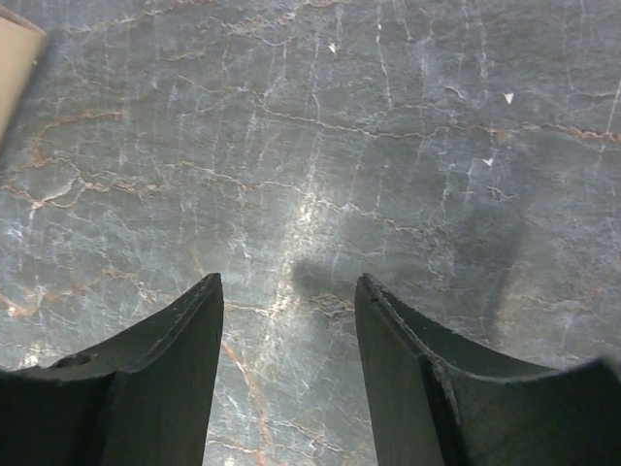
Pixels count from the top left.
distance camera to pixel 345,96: 0.175 metres
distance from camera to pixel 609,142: 0.145 metres
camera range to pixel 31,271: 0.236 metres
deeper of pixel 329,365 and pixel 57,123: pixel 57,123
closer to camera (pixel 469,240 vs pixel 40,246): pixel 469,240
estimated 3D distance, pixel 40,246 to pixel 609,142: 0.274 metres
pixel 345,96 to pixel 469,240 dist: 0.076 metres
